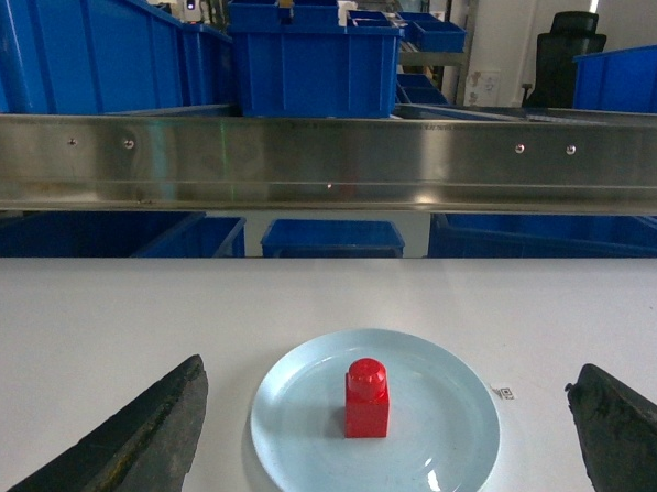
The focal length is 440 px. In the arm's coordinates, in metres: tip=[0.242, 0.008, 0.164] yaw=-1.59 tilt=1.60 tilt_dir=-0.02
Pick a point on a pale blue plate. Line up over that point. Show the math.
Pale blue plate: at (452, 463)
Where the gripper would land: below the image
Gap right in the image ≈ 0.063 m
Gap up in the image ≈ 0.128 m
Image right, in the arm's axes = (cos(yaw), sin(yaw)) = (cos(-1.59), sin(-1.59)) = (-0.019, -1.000)
Image up, in the arm's axes = (-sin(yaw), cos(yaw)) = (1.000, -0.019)
Move = gap right × image right + gap up × image up = 0.063 × (-0.019, -1.000) + 0.128 × (1.000, -0.019) = (0.127, -0.065) m
New position = tip + move = (0.242, 0.008) + (0.127, -0.065) = (0.369, -0.057) m
Length of the move = √(0.127² + (-0.065)²) = 0.143 m
Lined up already (within 0.02 m)? 0.143 ≥ 0.02, so no
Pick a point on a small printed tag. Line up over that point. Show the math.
Small printed tag: at (504, 390)
Where the gripper would land: below the image
Gap right in the image ≈ 0.121 m
Gap up in the image ≈ 0.206 m
Image right, in the arm's axes = (cos(yaw), sin(yaw)) = (cos(-1.59), sin(-1.59)) = (-0.019, -1.000)
Image up, in the arm's axes = (-sin(yaw), cos(yaw)) = (1.000, -0.019)
Move = gap right × image right + gap up × image up = 0.121 × (-0.019, -1.000) + 0.206 × (1.000, -0.019) = (0.204, -0.125) m
New position = tip + move = (0.242, 0.008) + (0.204, -0.125) = (0.446, -0.117) m
Length of the move = √(0.204² + (-0.125)²) = 0.239 m
Lined up already (within 0.02 m)? 0.239 ≥ 0.02, so no
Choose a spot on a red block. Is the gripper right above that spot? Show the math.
Red block: at (367, 400)
Where the gripper would land: below the image
Gap right in the image ≈ 0.001 m
Gap up in the image ≈ 0.150 m
Image right, in the arm's axes = (cos(yaw), sin(yaw)) = (cos(-1.59), sin(-1.59)) = (-0.019, -1.000)
Image up, in the arm's axes = (-sin(yaw), cos(yaw)) = (1.000, -0.019)
Move = gap right × image right + gap up × image up = 0.001 × (-0.019, -1.000) + 0.150 × (1.000, -0.019) = (0.150, -0.004) m
New position = tip + move = (0.242, 0.008) + (0.150, -0.004) = (0.392, 0.004) m
Length of the move = √(0.150² + (-0.004)²) = 0.150 m
Lined up (within 0.02 m)? 0.150 ≥ 0.02, so no
